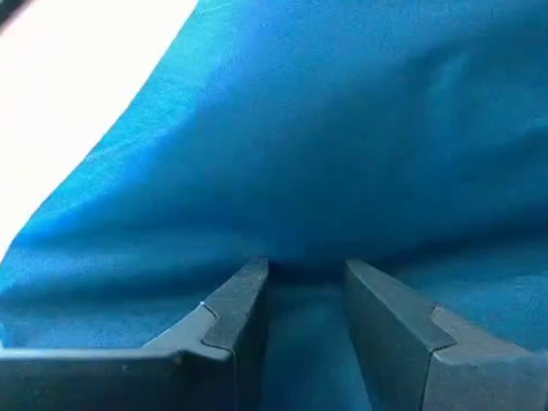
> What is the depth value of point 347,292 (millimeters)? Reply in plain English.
Approximately 94 millimeters.
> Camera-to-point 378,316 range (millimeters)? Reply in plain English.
Roughly 75 millimeters from the viewpoint.
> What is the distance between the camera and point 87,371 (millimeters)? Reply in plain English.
The camera is 33 millimeters from point 87,371.
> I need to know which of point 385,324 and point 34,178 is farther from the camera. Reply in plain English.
Point 34,178, I'd say.
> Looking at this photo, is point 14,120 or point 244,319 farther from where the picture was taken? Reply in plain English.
I think point 14,120.
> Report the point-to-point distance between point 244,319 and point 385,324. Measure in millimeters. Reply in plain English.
Approximately 28 millimeters.
